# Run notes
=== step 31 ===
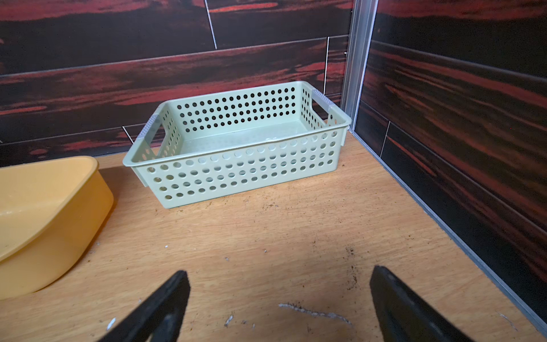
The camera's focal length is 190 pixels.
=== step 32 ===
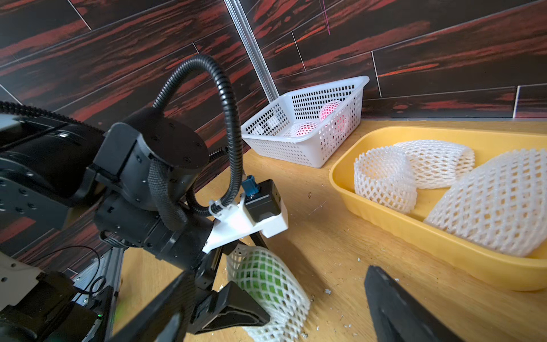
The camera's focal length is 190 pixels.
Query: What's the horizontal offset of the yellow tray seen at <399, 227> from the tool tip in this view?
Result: 14.5 cm to the right
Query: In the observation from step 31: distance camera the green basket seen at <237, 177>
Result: 27.8 cm
